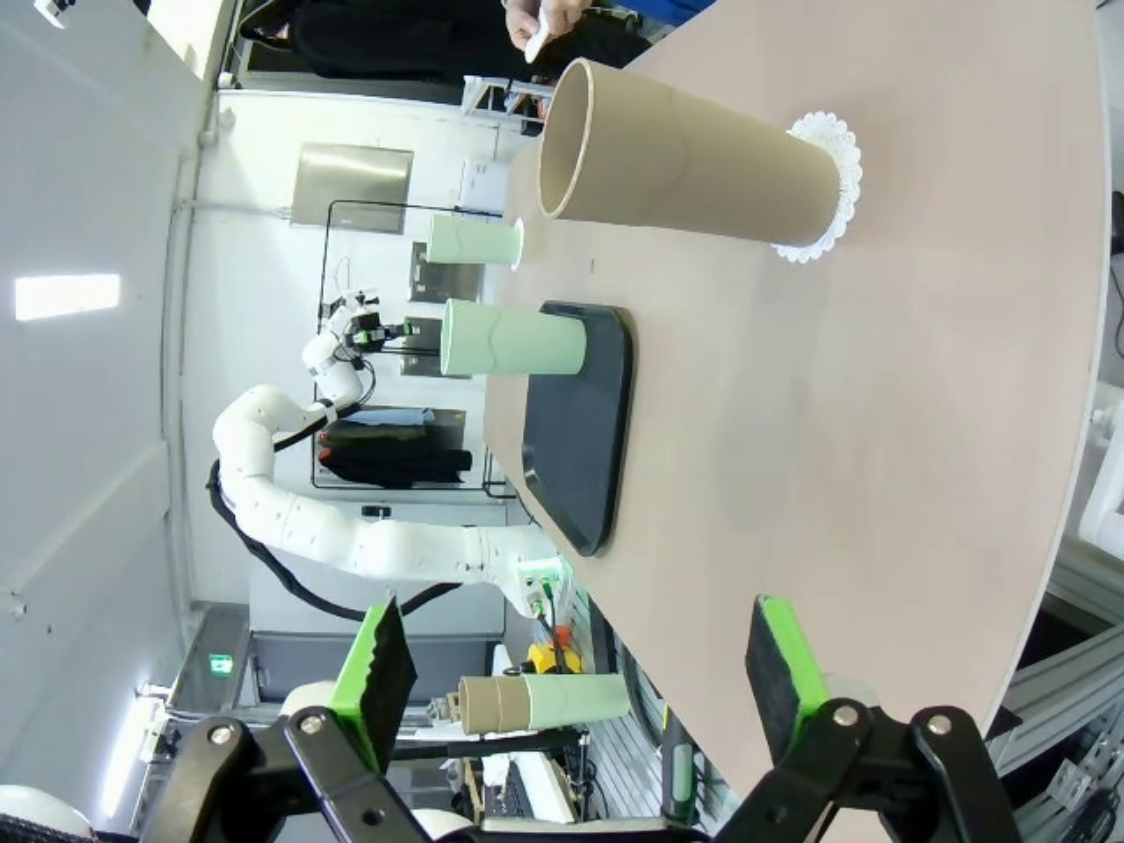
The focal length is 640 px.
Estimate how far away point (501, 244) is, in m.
1.068
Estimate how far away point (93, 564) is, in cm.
261.9
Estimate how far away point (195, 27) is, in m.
2.985
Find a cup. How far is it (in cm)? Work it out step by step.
Location: (485, 341)
Endpoints: (513, 309), (513, 373)
Size in pixels = 373 - 309 = 64 px
Physical size: about 7.1 cm
Distance = focal length * physical size / size in pixels = 640 * 7.1 / 64 = 71.0 cm
